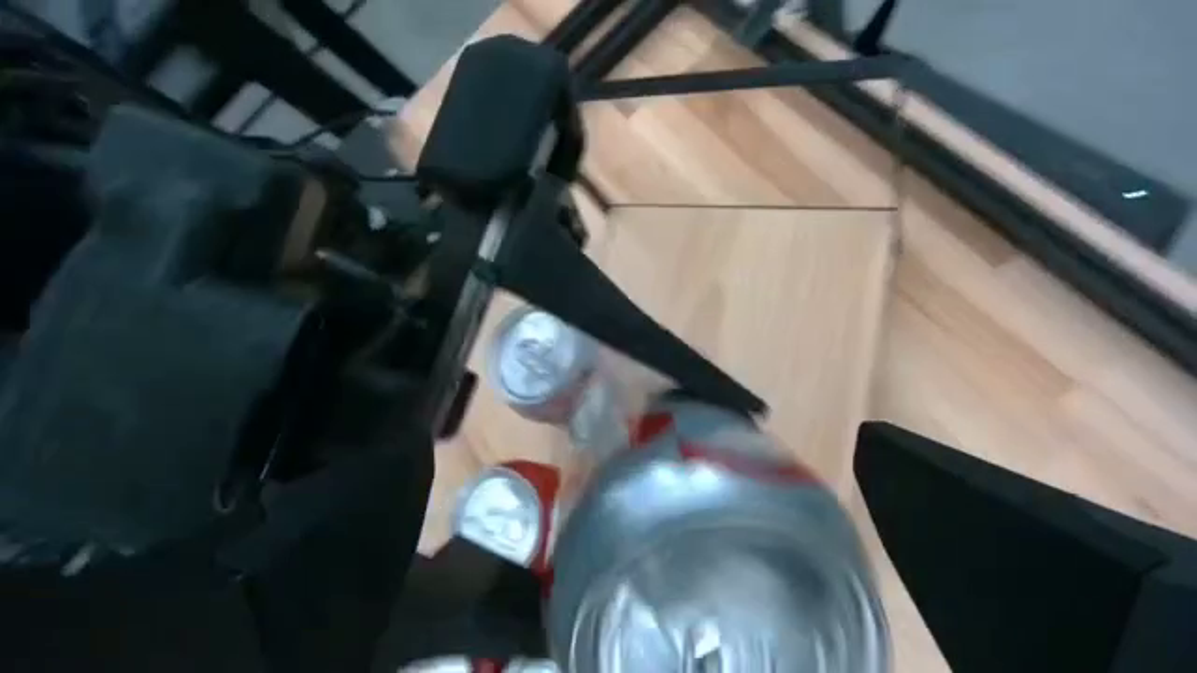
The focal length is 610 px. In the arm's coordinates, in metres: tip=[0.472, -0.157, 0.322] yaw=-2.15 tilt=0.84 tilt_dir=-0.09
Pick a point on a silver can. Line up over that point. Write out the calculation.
Silver can: pixel (713, 578)
Spot straight below the gripper: (672, 451)
Gap right in the picture ~ 0.007 m
Gap up in the picture ~ -0.023 m
Picture right, in the arm's axes = (cos(yaw), sin(yaw)) = (cos(-2.15), sin(-2.15)) = (-0.547, -0.837)
Picture up, in the arm's axes = (-sin(yaw), cos(yaw)) = (0.837, -0.547)
Move = gap right * picture right + gap up * picture up = 0.007 * (-0.547, -0.837) + (-0.023) * (0.837, -0.547) = (-0.023, 0.007) m
Target = tip + move = (0.472, -0.157) + (-0.023, 0.007) = (0.449, -0.150) m
Distance to move = sqrt((-0.023)**2 + 0.007**2) = 0.024 m
Lined up to begin with (within 0.02 m)? 0.024 >= 0.02, so no
